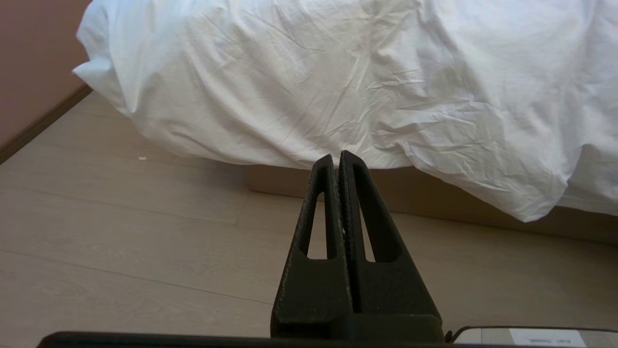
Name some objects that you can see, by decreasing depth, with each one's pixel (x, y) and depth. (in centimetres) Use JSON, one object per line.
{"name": "wooden bed frame", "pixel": [410, 190], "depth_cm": 85.4}
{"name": "white bed sheet", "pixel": [512, 104], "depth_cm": 45.6}

